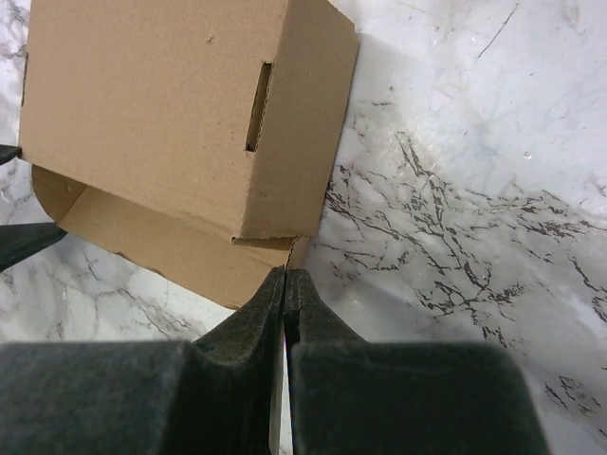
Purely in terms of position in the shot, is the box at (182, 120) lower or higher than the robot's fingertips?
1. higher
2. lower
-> 1. higher
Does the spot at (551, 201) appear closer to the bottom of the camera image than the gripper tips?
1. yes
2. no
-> 2. no
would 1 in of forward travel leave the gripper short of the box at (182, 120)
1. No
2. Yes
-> 2. Yes
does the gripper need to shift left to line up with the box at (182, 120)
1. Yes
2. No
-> 1. Yes
